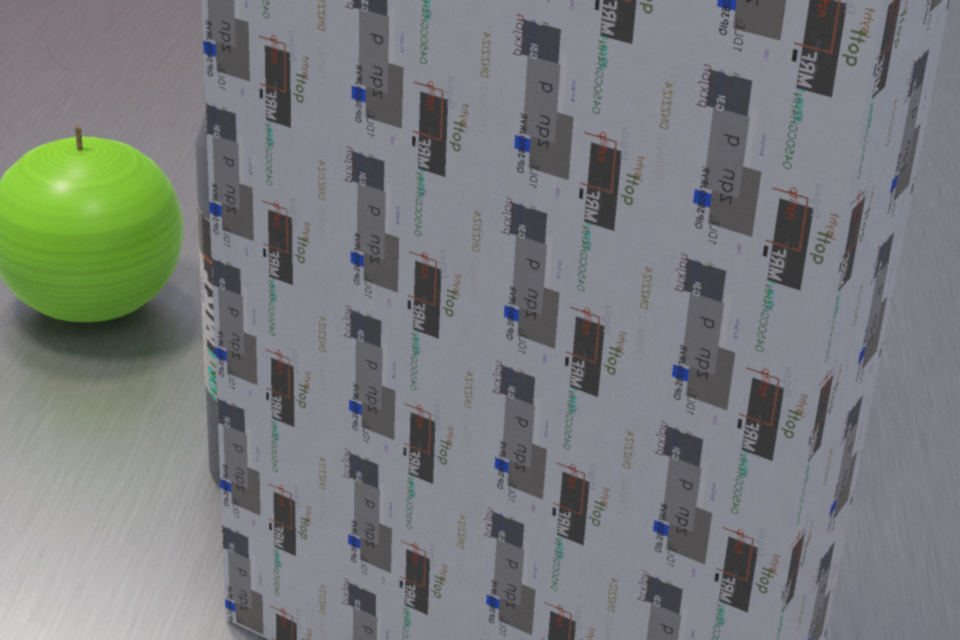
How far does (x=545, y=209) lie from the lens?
45.5 centimetres

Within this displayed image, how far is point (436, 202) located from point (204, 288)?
179 millimetres

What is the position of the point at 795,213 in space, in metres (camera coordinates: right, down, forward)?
(0.075, -0.025, 0.416)

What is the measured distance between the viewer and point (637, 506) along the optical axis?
482 mm

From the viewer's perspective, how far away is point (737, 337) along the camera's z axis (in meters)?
0.440

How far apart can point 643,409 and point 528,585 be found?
0.081 m

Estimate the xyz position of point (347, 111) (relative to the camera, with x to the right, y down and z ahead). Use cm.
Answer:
(-3.6, -5.7, 47.6)

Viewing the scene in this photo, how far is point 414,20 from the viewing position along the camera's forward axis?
45.1 centimetres

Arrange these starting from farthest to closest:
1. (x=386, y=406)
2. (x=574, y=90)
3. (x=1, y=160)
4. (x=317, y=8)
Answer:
(x=1, y=160), (x=386, y=406), (x=317, y=8), (x=574, y=90)

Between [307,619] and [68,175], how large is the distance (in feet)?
0.792

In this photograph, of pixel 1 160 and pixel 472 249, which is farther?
pixel 1 160

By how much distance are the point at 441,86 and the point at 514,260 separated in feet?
0.165

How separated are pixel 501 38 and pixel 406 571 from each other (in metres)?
0.184

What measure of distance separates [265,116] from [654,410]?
0.448 ft

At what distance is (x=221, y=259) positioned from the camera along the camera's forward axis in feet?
1.730

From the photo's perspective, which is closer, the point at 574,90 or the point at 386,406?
the point at 574,90

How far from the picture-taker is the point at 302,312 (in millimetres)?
519

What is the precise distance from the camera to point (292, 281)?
0.515 m

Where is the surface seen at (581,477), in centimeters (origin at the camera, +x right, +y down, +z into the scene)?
(2.8, 4.4, 48.8)

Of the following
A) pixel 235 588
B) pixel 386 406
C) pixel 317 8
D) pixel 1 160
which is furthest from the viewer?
pixel 1 160

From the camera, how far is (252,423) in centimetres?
55.2

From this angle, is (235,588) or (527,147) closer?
(527,147)

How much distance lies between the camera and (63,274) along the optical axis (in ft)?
2.368
